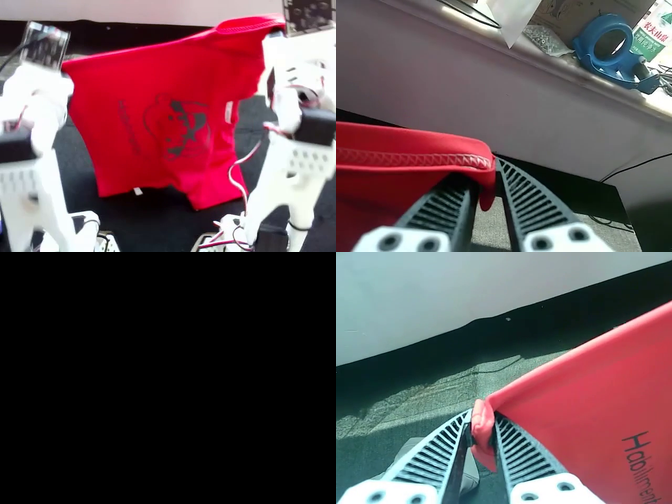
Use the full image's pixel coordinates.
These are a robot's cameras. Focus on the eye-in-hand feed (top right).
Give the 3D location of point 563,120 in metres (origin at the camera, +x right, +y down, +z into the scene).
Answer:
(0.132, -0.004, 0.499)

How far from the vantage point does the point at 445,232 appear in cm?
8.0

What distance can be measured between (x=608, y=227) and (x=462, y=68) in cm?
45.7

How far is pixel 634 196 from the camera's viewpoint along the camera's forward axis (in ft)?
2.270

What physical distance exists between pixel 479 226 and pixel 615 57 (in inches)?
14.79

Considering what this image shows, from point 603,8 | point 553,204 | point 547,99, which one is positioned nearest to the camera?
point 553,204

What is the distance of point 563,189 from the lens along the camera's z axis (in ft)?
1.835

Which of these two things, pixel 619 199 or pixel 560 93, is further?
pixel 619 199

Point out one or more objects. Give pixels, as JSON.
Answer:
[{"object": "shirt", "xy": [399, 174]}]

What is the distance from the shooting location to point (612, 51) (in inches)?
16.43

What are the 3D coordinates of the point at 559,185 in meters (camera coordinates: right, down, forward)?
(0.137, 0.148, 0.562)

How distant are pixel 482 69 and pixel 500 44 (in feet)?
0.196

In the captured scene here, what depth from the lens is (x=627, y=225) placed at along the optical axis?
0.551 metres

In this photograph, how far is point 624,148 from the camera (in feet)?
1.816

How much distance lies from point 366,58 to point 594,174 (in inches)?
22.47

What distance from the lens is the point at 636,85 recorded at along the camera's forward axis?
0.410 m

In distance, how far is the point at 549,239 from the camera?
0.075 meters

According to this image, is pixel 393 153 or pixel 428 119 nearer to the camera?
pixel 393 153
